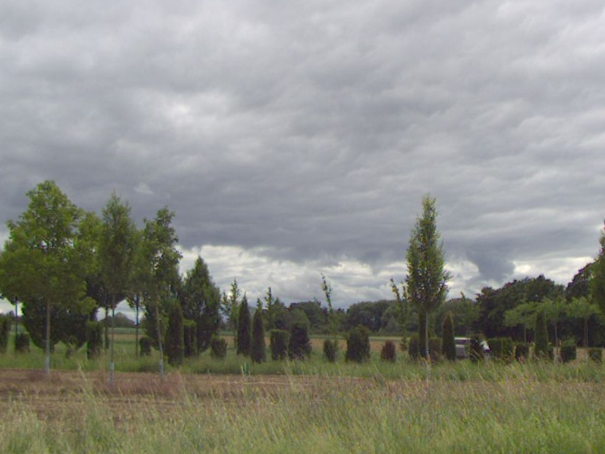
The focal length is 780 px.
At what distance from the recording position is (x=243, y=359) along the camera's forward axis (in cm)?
3046

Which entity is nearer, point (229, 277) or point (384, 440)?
point (384, 440)

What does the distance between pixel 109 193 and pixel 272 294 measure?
2233 centimetres

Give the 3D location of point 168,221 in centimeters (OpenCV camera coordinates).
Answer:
(-391, -13, 2301)

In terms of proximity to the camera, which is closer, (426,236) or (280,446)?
(280,446)

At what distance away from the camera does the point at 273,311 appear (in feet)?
135

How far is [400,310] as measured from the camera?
41778 mm

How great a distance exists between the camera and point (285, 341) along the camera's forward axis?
39018 millimetres

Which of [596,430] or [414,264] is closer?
[596,430]

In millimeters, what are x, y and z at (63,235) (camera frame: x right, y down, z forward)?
(-6580, 254, 21615)

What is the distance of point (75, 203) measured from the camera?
75.7ft

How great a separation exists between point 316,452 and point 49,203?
17.4m

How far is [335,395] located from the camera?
33.1 feet

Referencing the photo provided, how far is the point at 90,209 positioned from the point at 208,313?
726 inches

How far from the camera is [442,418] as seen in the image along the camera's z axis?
29.3 ft

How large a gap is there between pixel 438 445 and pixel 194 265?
112ft

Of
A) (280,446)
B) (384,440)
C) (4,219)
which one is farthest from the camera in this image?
(4,219)

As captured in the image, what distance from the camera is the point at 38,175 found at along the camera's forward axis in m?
23.0

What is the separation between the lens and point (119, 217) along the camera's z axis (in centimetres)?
1999

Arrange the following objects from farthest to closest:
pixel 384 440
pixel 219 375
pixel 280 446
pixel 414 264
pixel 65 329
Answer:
pixel 65 329 → pixel 219 375 → pixel 414 264 → pixel 384 440 → pixel 280 446

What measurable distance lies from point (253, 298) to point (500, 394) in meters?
31.7

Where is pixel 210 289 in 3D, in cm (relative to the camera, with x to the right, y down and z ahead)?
(-491, 316, 4137)

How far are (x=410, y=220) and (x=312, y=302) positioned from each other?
21.6 metres
